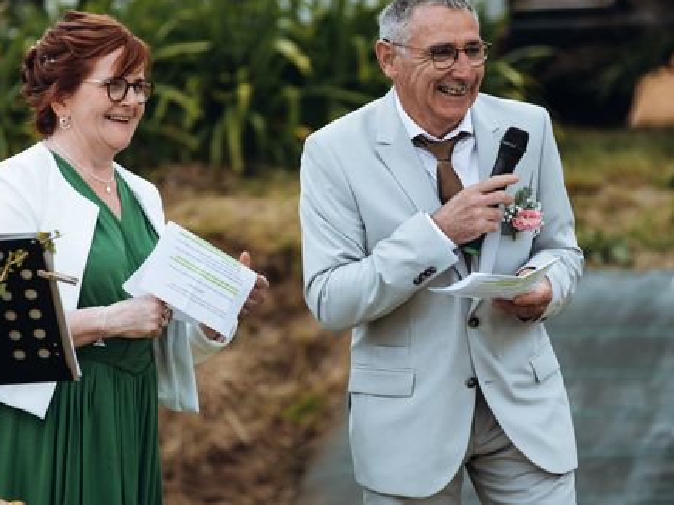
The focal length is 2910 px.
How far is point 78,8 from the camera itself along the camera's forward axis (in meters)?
15.1

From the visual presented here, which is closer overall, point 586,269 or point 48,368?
point 48,368

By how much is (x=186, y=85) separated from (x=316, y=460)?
10.3ft

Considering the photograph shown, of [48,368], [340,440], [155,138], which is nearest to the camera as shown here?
[48,368]

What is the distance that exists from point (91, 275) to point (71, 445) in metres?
0.44

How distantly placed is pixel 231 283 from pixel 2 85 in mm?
7039

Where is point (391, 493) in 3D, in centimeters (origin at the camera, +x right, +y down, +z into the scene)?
(14, 63, 759)

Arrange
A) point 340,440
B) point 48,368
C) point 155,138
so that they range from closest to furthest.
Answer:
point 48,368, point 340,440, point 155,138

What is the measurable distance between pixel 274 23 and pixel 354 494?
4018 millimetres

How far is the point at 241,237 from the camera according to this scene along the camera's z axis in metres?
13.6

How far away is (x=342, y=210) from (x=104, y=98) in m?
0.69

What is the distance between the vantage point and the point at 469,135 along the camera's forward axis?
7.71 metres

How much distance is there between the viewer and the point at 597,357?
12078mm

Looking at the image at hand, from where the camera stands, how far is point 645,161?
15.2 m

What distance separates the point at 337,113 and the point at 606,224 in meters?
1.65

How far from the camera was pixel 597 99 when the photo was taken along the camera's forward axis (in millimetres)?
17949

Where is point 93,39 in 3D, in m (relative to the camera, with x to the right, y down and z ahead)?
(-0.64, -0.56, 7.62)

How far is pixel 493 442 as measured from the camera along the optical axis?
25.1ft

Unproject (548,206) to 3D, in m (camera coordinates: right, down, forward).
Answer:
(0.57, -0.12, 7.80)

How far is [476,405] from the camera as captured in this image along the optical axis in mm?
7661

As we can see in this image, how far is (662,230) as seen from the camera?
45.1 feet

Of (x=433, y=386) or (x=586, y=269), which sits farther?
(x=586, y=269)

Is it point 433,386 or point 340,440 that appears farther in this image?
point 340,440
